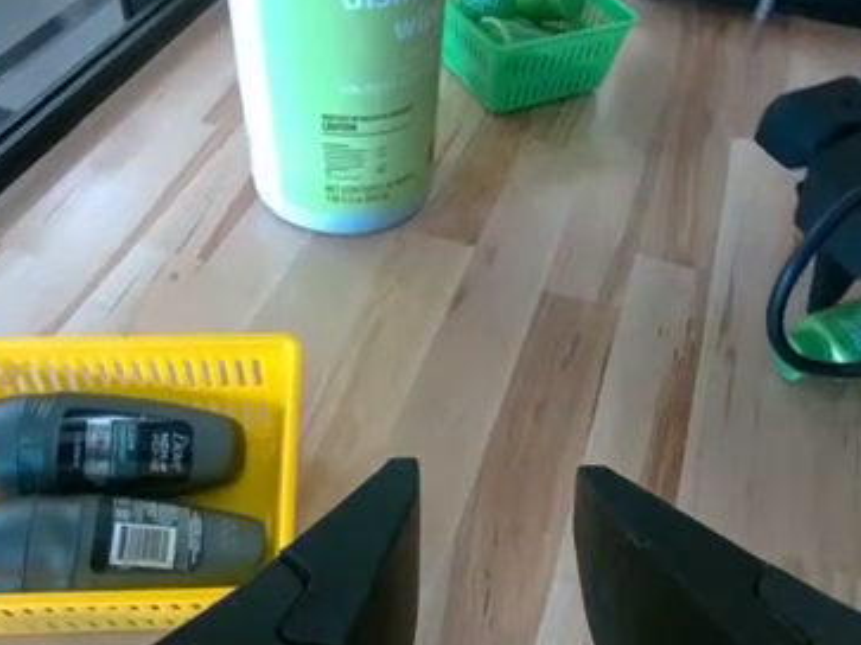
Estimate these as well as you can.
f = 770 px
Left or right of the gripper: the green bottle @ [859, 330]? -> right
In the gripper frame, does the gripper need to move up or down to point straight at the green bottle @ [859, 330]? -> down
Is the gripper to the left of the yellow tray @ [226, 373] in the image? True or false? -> false
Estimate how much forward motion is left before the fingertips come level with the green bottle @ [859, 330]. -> approx. 0.260 m
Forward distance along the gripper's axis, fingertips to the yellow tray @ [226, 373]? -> approx. 0.207 m
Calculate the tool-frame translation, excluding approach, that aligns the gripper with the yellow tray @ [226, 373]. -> left 0.096 m, down 0.054 m
